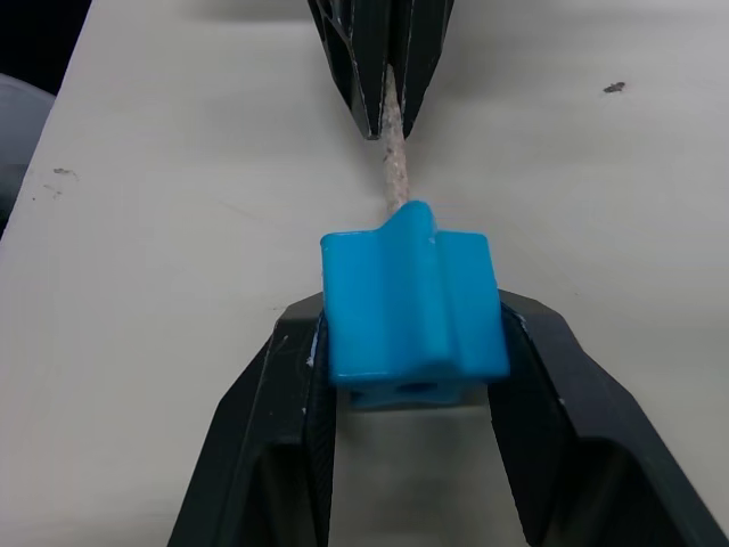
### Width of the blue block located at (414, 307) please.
31 millimeters

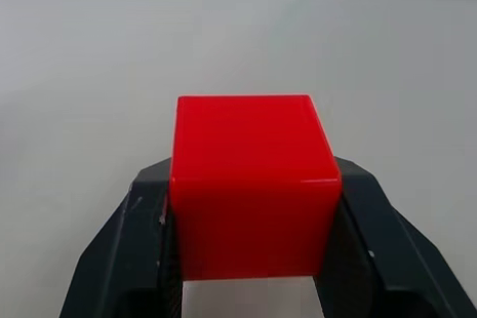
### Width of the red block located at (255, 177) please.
29 millimeters

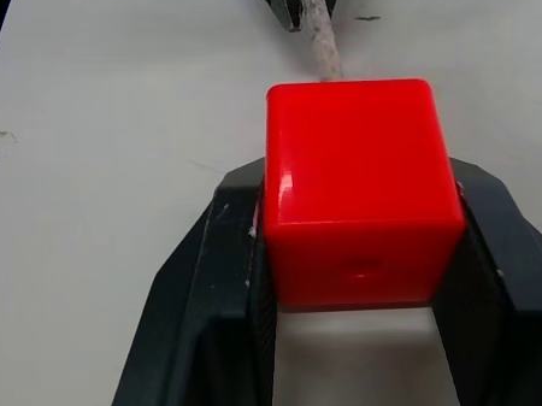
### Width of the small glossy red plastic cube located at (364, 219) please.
27 millimeters

